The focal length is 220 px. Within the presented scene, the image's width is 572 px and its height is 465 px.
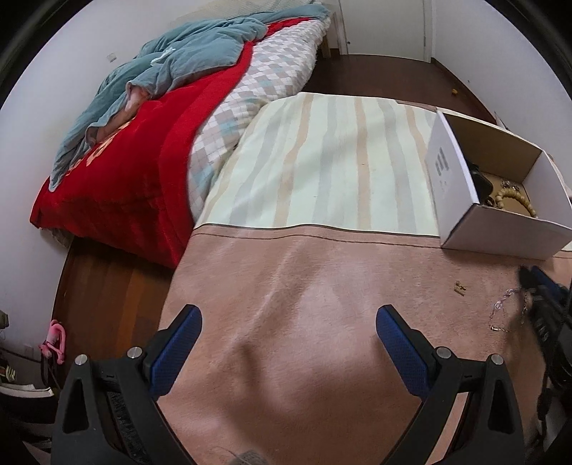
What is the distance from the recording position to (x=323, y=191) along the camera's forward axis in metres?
0.216

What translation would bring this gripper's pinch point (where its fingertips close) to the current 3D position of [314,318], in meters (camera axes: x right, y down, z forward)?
(0.021, 0.025, 0.034)

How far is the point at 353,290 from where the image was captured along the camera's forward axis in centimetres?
16.8

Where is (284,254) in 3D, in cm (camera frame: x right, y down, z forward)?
(-0.3, 1.0, 19.4)

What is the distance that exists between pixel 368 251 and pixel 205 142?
0.246 metres

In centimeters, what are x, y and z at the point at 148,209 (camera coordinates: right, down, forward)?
(-23.8, -5.7, 31.8)

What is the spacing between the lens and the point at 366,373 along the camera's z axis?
13.6 centimetres

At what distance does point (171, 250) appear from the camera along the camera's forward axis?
1.256 ft

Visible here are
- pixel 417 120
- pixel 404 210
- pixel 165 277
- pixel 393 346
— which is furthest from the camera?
pixel 165 277

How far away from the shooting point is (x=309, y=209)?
210 mm

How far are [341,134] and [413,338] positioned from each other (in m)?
0.246

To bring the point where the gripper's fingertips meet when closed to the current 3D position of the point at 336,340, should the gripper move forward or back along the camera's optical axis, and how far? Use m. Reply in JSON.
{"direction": "forward", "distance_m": 0.023}

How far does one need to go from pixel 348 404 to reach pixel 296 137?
0.292m

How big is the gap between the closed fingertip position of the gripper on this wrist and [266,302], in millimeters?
51

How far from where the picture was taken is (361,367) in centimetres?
13.9

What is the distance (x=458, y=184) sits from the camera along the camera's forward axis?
0.127 m

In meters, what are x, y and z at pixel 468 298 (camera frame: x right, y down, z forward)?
(0.158, 0.048, 0.138)

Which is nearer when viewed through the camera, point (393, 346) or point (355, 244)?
point (393, 346)

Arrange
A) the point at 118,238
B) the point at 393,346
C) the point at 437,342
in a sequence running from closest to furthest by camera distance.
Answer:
1. the point at 393,346
2. the point at 437,342
3. the point at 118,238

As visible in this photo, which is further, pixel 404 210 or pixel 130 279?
pixel 130 279

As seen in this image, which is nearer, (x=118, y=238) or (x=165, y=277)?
(x=118, y=238)

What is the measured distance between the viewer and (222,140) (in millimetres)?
275

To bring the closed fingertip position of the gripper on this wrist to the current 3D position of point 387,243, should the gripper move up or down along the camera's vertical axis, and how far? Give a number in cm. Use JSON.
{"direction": "up", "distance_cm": 3.4}

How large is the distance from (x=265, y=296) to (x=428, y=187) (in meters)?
0.199

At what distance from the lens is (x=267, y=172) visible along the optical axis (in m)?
0.242

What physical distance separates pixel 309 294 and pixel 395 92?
1460 mm

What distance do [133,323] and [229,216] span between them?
0.831 m
